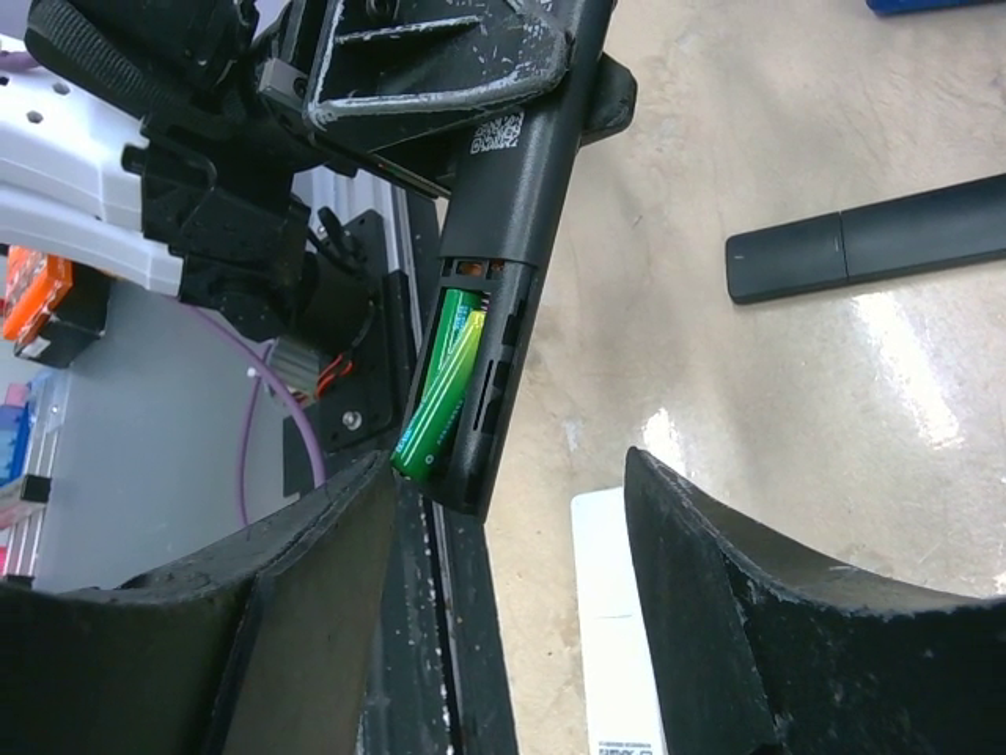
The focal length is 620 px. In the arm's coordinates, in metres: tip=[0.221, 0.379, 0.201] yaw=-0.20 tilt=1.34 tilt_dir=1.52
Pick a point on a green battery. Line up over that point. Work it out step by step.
Green battery: at (428, 433)
Where the gripper would land: (509, 461)
Offset right in the image ≈ -0.015 m
Offset up in the image ≈ 0.005 m
Image right, in the arm's axes = (cos(yaw), sin(yaw)) = (cos(-0.20), sin(-0.20)) = (0.980, -0.199)
Image up, in the arm's axes = (-sin(yaw), cos(yaw)) = (0.199, 0.980)
Move = offset right · image right + offset up · image up = -0.015 · (0.980, -0.199) + 0.005 · (0.199, 0.980) = (-0.014, 0.008) m
Target = tip + move = (0.221, 0.379) + (-0.014, 0.008) = (0.207, 0.387) m
Distance to move = √((-0.014)² + 0.008²) = 0.016 m
Already lined up (within 0.02 m)? 0.016 < 0.02, so yes
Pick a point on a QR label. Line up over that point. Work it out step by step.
QR label: at (497, 134)
Where the gripper would land: (509, 461)
Offset right in the image ≈ 0.014 m
Offset up in the image ≈ 0.072 m
Image right, in the arm's axes = (cos(yaw), sin(yaw)) = (cos(-0.20), sin(-0.20)) = (0.980, -0.199)
Image up, in the arm's axes = (-sin(yaw), cos(yaw)) = (0.199, 0.980)
Move = offset right · image right + offset up · image up = 0.014 · (0.980, -0.199) + 0.072 · (0.199, 0.980) = (0.028, 0.068) m
Target = tip + move = (0.221, 0.379) + (0.028, 0.068) = (0.249, 0.447) m
Distance to move = √(0.028² + 0.068²) = 0.074 m
Already lined up (within 0.02 m)? 0.074 ≥ 0.02, so no
